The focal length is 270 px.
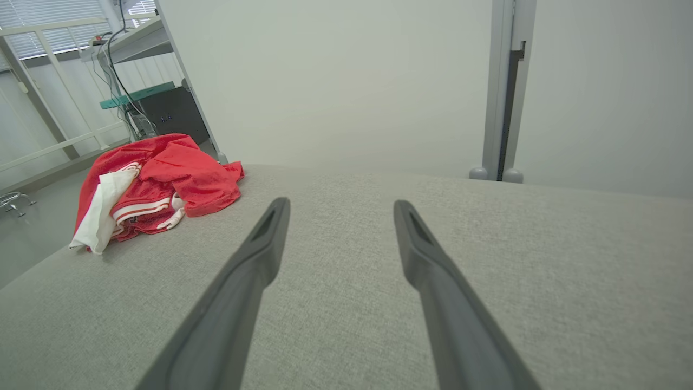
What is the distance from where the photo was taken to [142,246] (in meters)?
0.348

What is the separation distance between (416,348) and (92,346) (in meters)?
0.286

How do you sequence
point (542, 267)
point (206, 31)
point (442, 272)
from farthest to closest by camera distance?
point (206, 31) → point (542, 267) → point (442, 272)

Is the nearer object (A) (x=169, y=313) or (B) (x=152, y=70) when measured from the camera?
(A) (x=169, y=313)

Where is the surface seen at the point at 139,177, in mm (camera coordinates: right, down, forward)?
(-310, -21, 392)

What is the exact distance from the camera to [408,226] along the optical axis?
9.0 centimetres

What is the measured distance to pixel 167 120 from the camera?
187.8 cm

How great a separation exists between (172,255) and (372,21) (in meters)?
0.577

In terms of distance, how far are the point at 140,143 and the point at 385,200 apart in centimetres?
40.6

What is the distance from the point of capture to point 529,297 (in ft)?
0.615

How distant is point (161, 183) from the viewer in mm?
401

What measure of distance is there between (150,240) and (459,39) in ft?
2.061

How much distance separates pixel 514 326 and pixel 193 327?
0.639ft

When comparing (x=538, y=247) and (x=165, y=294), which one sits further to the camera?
(x=165, y=294)

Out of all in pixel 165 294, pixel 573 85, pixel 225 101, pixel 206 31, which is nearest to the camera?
pixel 165 294

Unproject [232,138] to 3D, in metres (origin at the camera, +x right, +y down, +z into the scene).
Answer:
(-0.433, -0.207, 1.016)

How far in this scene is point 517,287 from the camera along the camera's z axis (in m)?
0.196

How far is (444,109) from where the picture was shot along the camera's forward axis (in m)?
0.588

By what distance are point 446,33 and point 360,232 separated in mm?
458

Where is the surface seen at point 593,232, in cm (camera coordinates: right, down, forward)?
(22.8, 3.7, 23.4)

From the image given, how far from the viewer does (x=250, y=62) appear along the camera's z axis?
78.1cm

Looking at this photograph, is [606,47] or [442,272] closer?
[442,272]

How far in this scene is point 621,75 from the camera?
416mm
